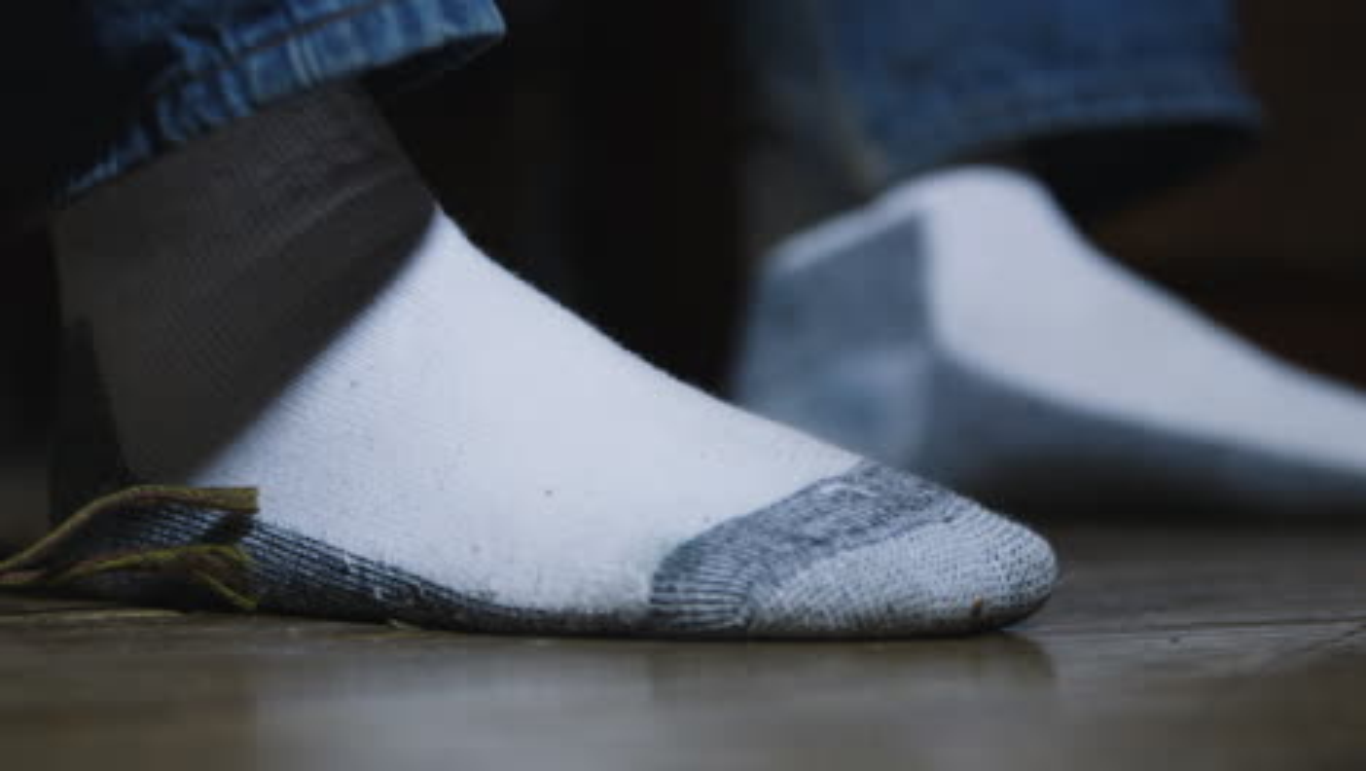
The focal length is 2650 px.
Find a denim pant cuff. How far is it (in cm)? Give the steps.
Location: (1063, 109)
Endpoints: (877, 141), (1241, 86)
Apparent size = √((1241 − 877)² + (141 − 86)²) = 368 px
Actual size ≈ 17.0 cm
Depth = focal length × actual size ÷ apparent size = 2650 × 17.0 ÷ 368 = 122.4 cm
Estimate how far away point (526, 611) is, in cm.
70.9
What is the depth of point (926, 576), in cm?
68.4
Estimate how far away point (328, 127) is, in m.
0.772
